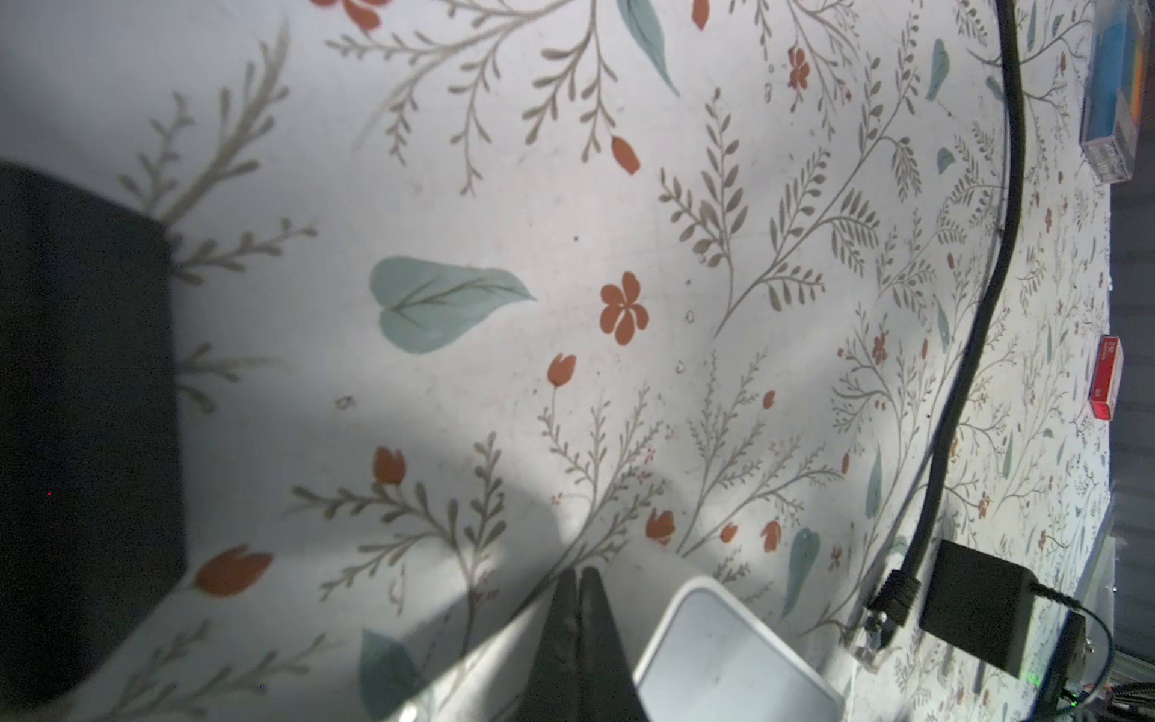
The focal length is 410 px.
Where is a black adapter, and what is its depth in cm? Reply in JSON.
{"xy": [980, 597], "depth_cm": 21.0}
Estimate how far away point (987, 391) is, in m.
0.256
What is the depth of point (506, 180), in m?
0.089
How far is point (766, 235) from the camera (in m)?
0.136
